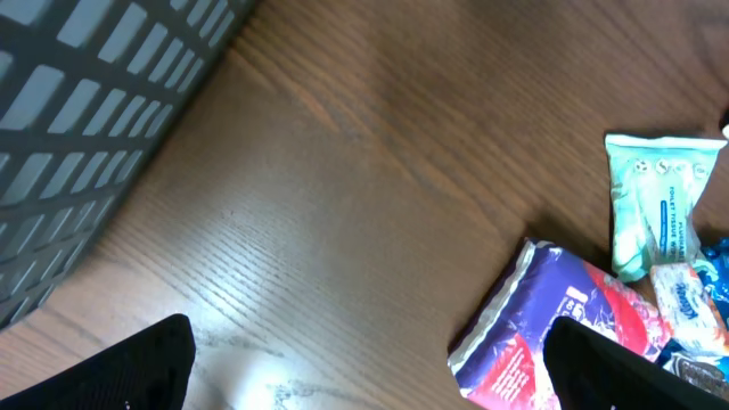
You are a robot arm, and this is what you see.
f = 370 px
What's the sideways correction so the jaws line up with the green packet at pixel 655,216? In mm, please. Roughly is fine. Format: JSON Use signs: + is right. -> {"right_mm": 230}
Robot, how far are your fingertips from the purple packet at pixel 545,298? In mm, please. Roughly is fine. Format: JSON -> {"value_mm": 220}
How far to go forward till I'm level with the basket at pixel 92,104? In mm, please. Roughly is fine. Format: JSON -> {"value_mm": 104}
